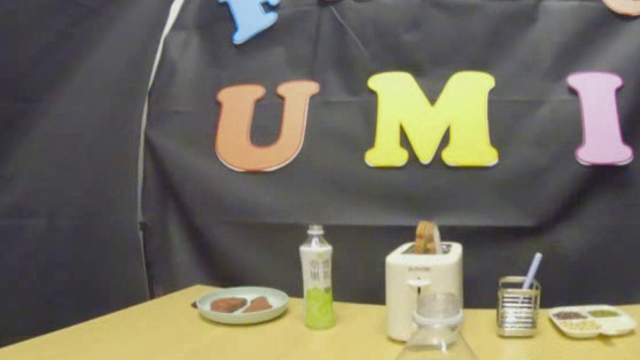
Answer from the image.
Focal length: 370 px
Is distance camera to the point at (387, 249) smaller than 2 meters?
Yes
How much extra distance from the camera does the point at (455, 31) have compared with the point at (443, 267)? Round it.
0.38 meters
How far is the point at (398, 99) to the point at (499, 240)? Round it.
0.49 meters
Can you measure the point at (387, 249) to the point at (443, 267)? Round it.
0.35 meters
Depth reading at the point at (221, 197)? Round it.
1.05 meters
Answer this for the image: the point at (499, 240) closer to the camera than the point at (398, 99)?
Yes
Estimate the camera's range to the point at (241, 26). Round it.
1.16 meters
